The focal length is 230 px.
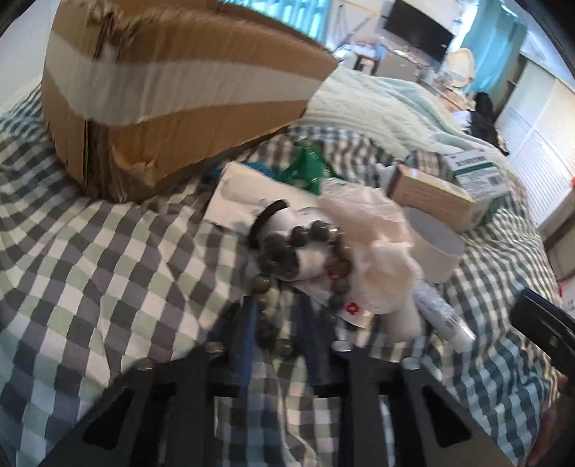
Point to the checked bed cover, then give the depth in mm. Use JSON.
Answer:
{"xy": [97, 250], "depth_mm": 77}

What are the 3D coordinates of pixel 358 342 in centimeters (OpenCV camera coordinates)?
(4.7, 7.1, 13.3)

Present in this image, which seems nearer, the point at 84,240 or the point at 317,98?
the point at 84,240

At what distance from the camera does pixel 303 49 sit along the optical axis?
13.3cm

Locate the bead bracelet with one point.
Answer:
(280, 265)

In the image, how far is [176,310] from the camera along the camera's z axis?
85mm

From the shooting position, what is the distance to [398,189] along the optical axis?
202 mm

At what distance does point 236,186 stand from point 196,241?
64 mm

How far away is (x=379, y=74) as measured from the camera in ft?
4.907

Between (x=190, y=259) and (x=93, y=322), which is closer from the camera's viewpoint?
(x=93, y=322)

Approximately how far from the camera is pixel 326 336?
86 mm

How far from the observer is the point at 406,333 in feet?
0.417

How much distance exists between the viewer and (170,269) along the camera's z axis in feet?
0.323

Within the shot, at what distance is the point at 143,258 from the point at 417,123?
61.7cm

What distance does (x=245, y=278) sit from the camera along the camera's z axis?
0.131m

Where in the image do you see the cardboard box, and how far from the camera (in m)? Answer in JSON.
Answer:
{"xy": [164, 97], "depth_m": 0.079}

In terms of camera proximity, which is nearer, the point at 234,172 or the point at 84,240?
the point at 84,240

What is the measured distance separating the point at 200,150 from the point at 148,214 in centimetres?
6.3

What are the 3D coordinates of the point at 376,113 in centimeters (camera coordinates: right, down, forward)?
(15.1, -20.2, 33.0)

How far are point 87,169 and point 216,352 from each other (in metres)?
0.114
